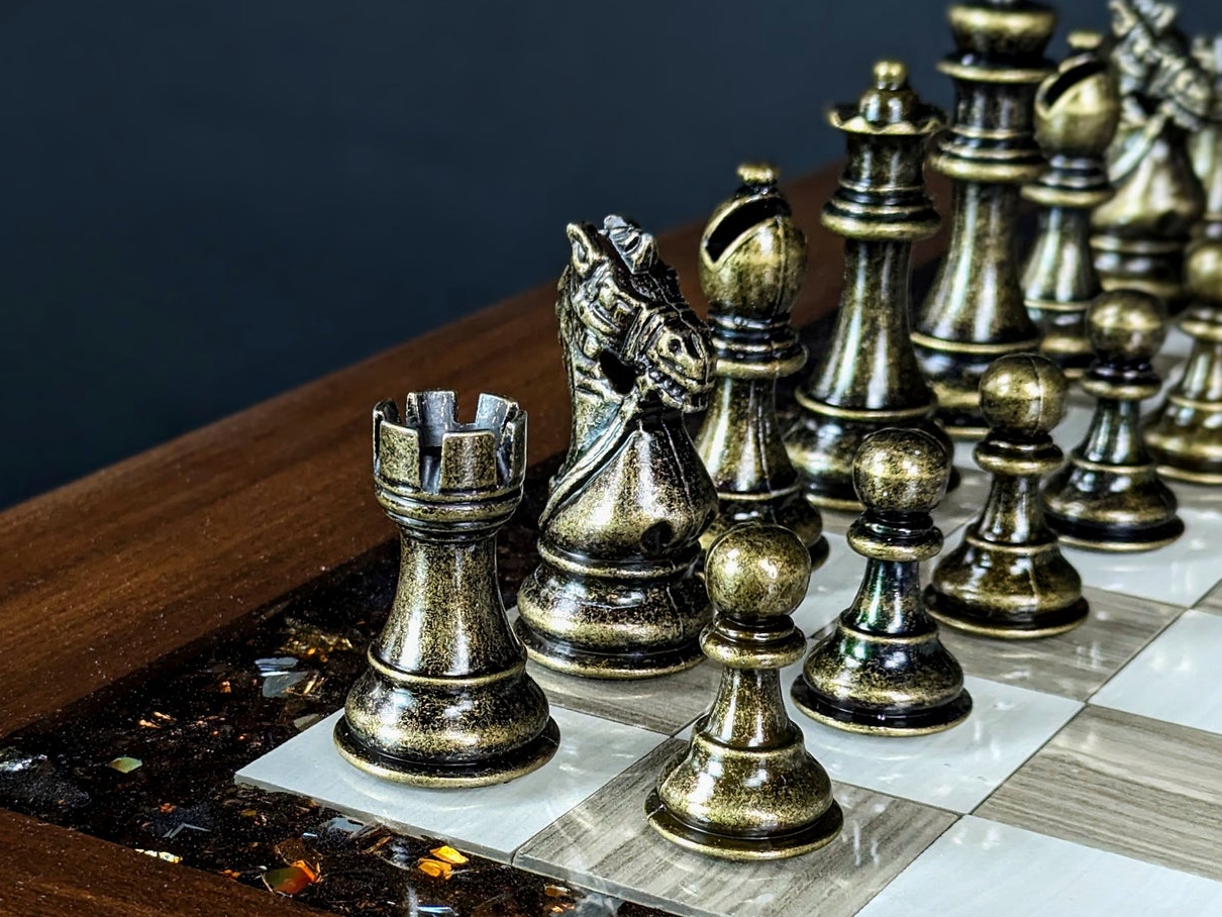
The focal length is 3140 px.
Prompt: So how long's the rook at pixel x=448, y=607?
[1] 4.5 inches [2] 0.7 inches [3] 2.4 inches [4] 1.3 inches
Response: 3

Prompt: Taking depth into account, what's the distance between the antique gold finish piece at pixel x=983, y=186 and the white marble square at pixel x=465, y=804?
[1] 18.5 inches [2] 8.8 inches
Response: 2

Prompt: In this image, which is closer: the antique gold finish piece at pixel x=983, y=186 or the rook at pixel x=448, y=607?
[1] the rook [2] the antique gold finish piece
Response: 1

